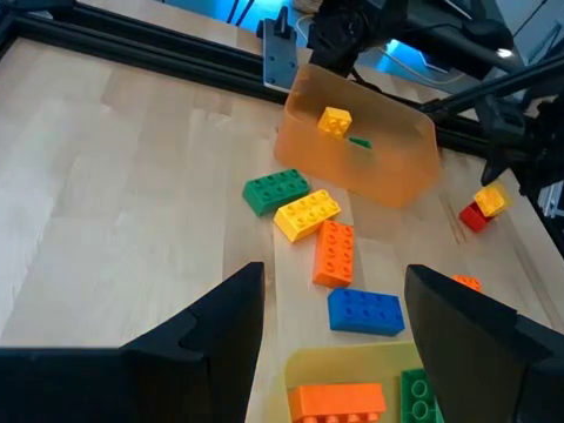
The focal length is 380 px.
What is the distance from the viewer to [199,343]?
0.201 feet

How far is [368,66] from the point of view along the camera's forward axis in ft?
2.20

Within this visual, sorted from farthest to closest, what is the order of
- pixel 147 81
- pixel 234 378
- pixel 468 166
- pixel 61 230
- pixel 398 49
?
pixel 398 49, pixel 468 166, pixel 147 81, pixel 61 230, pixel 234 378

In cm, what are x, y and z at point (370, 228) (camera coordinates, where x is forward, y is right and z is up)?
(42.2, 9.9, -1.9)

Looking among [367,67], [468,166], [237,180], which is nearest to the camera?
[237,180]

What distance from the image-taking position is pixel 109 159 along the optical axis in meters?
0.36

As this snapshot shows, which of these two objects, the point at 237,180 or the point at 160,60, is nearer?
the point at 237,180

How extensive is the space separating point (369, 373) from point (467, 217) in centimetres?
26.8

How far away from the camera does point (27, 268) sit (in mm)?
279

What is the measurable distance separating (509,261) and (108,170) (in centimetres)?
47.1

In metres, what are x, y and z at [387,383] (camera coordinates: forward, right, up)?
(0.313, 0.088, -0.144)

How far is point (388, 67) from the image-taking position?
69.8cm

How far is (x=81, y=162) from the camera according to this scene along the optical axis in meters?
0.35

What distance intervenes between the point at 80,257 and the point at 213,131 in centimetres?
20.4

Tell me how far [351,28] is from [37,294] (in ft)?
1.33

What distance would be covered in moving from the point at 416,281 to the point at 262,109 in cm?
42.7

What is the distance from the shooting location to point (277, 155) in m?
0.44

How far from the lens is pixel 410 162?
486mm

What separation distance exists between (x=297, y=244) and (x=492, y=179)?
25.1cm

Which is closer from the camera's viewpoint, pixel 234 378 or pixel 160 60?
pixel 234 378

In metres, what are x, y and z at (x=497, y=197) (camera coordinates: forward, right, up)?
(0.452, 0.261, 0.016)

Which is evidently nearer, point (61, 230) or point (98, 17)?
point (61, 230)

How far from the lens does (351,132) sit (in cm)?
52.0
